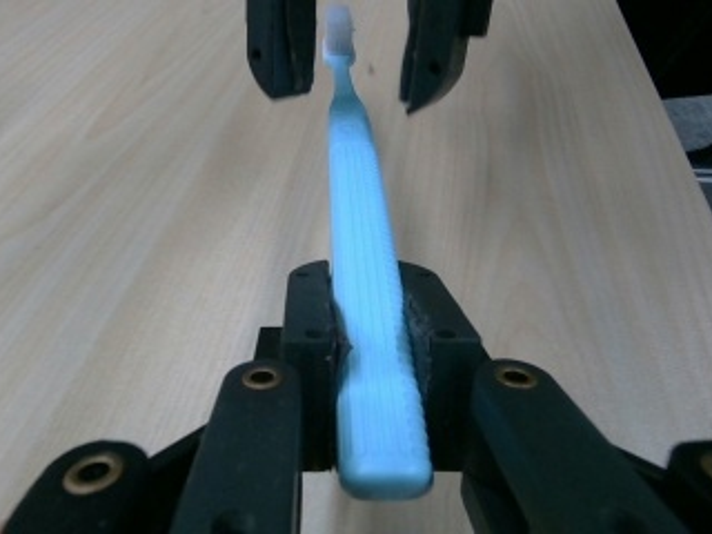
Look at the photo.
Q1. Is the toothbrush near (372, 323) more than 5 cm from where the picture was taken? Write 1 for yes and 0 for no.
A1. 1

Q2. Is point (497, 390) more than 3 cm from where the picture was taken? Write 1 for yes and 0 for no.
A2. 1

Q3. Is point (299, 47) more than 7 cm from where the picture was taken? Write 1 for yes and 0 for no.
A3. 1

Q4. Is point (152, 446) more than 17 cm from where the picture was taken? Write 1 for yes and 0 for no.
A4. 0

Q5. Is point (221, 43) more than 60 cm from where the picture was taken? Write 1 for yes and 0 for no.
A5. 0

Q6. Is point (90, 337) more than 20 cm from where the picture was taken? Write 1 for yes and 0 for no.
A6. 0

